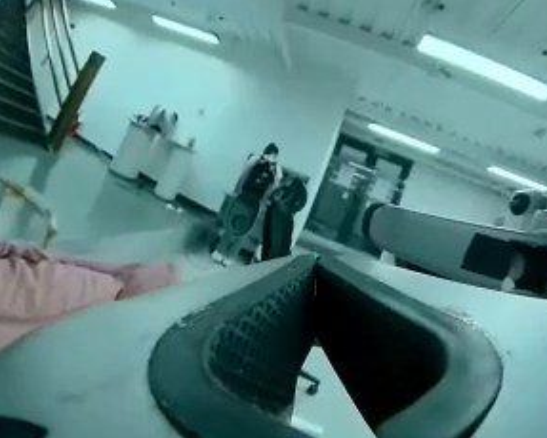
> Give the 3D distance separating point (212, 191) and point (243, 149). I need it in feet. Reply in plain English.
As the crow flies, point (212, 191) to point (243, 149) is 2.2 feet.
> For this image, determine the depth of point (269, 44). I need it in feet. Reply in plain English.
The z-distance from the camera to point (269, 44) is 11.3 feet.
> From this vantage point, how far off is point (212, 191) in feet? Reply in plain English.
From the lens, point (212, 191) is about 12.2 feet away.
> i need the depth for point (387, 178)
I need it in feet. Reply in plain English.
The distance between the camera and point (387, 178) comes out to 17.7 feet.
> Estimate the true distance between point (69, 138) and point (323, 96). I need it in feet. Reply in plain English.
From point (69, 138) to point (323, 96) it is 12.0 feet.
> Point (345, 77) and point (269, 44): distance in feet? Reply in plain English.
In the real scene, point (345, 77) and point (269, 44) are separated by 3.8 feet, point to point.
> Along the viewing direction, how far away is point (323, 96) in feet? Reply in plain English.
Looking through the camera, point (323, 96) is about 11.6 feet away.
